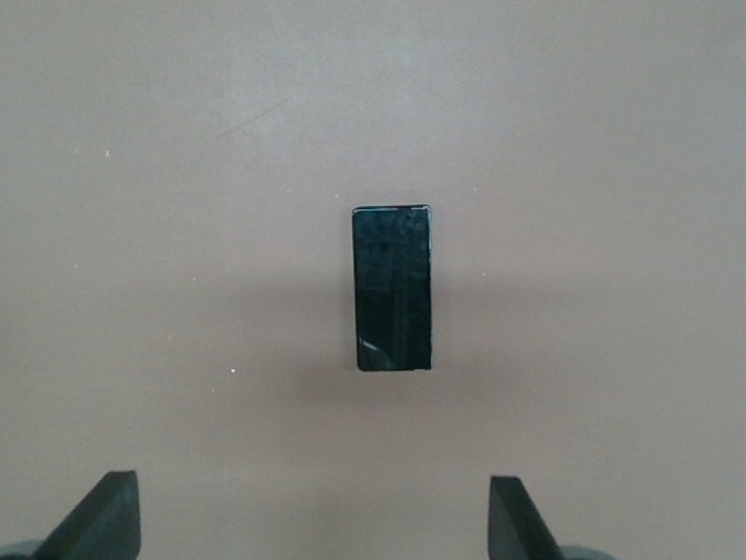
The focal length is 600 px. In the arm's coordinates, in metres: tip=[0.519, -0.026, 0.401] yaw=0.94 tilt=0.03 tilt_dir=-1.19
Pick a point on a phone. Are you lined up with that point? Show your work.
Phone: pixel (391, 236)
Spot straight below the gripper: (350, 275)
Error right in the picture ~ 0.038 m
Error up in the picture ~ 0.038 m
Picture right, in the arm's axes = (cos(yaw), sin(yaw)) = (cos(0.94), sin(0.94)) = (0.590, 0.808)
Picture up, in the arm's axes = (-sin(yaw), cos(yaw)) = (-0.808, 0.590)
Move = error right * picture right + error up * picture up = 0.038 * (0.590, 0.808) + 0.038 * (-0.808, 0.590) = (-0.008, 0.053) m
Target = tip + move = (0.519, -0.026) + (-0.008, 0.053) = (0.511, 0.027) m
Length of the move = sqrt((-0.008)**2 + 0.053**2) = 0.054 m
Lined up (within 0.02 m)? 0.054 >= 0.02, so no
